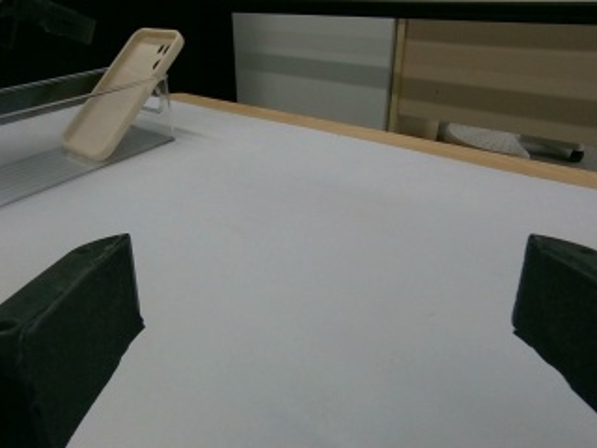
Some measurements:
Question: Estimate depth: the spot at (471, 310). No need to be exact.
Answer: 230 millimeters

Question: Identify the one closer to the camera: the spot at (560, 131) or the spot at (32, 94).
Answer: the spot at (32, 94)

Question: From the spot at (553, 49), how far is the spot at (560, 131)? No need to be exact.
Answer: 246 millimeters

